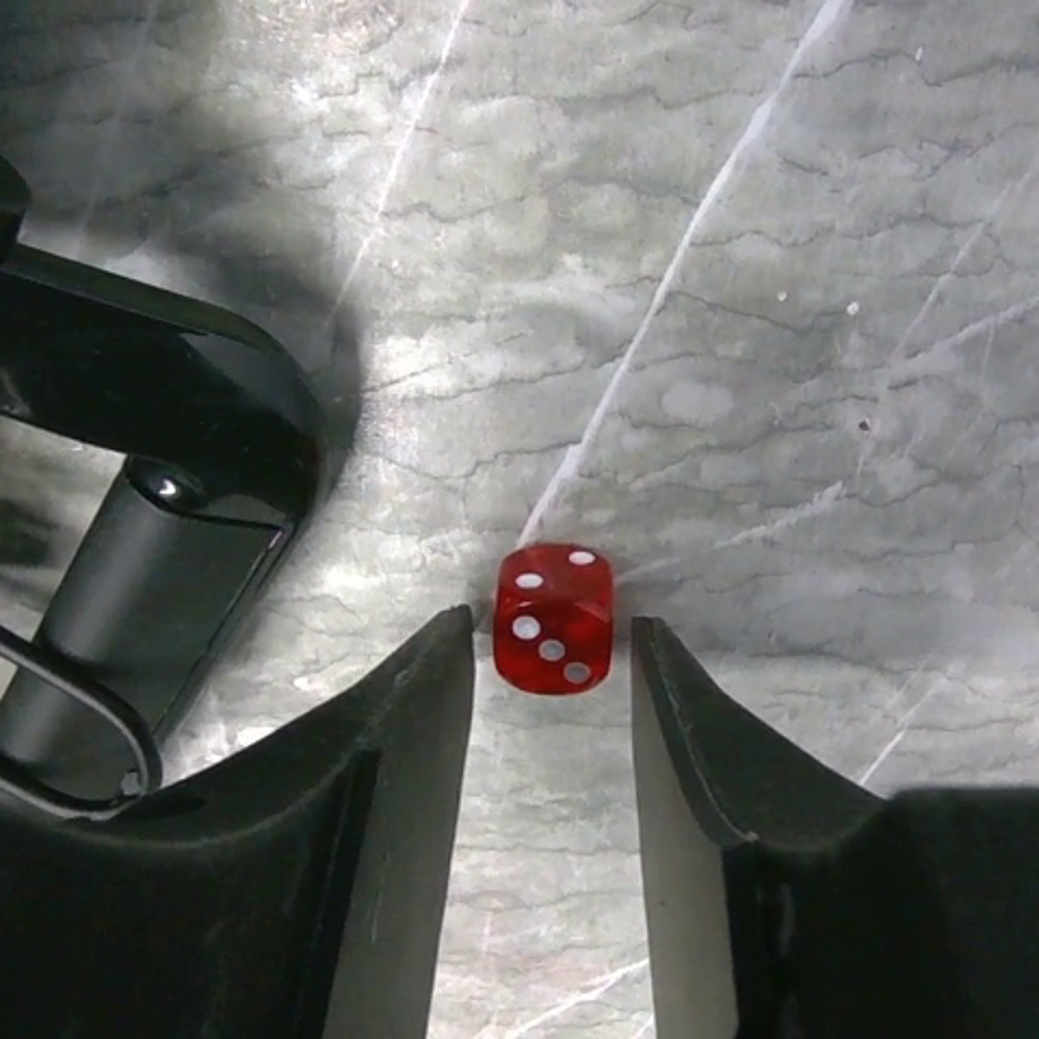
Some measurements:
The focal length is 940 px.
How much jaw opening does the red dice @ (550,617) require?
The breadth of the red dice @ (550,617) is about 1.7 cm.
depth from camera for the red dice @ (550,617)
The camera sees the red dice @ (550,617) at a depth of 13.7 cm.
